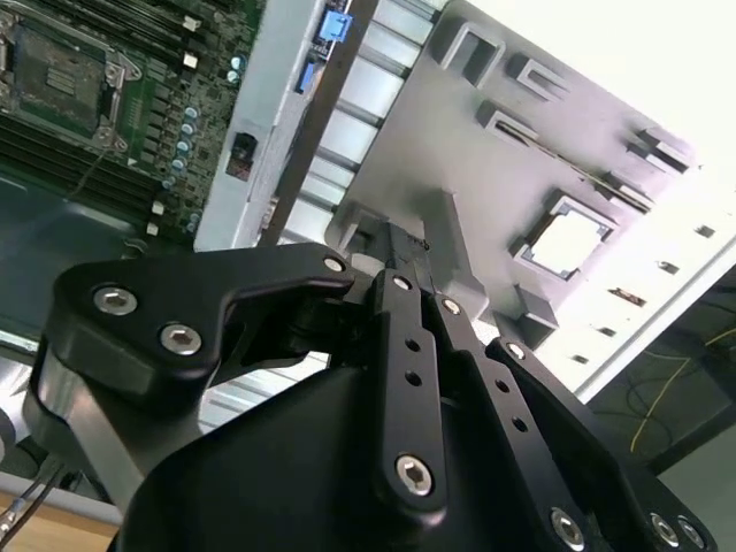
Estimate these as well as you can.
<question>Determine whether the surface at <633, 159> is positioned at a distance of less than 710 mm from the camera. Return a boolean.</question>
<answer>True</answer>
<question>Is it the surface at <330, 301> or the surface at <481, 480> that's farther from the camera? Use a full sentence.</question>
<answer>Of the two, the surface at <330, 301> and the surface at <481, 480>, the farther is the surface at <330, 301>.</answer>
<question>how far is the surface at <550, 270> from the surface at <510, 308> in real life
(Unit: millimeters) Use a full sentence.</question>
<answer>The real-world distance between the surface at <510, 308> and the surface at <550, 270> is approximately 56 mm.</answer>
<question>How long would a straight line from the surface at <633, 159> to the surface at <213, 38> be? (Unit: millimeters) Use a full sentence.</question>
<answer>In the real scene, the surface at <633, 159> and the surface at <213, 38> are separated by 313 mm, point to point.</answer>
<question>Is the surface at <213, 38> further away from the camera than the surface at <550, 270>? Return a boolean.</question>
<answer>False</answer>
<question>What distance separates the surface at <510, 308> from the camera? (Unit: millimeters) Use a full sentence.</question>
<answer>The camera is separated from the surface at <510, 308> by 418 mm.</answer>
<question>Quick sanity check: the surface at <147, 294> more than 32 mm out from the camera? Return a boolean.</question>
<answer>True</answer>
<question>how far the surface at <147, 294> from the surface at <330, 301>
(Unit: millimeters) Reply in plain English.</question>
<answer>Straight-line distance, the surface at <147, 294> to the surface at <330, 301>: 43 mm.</answer>
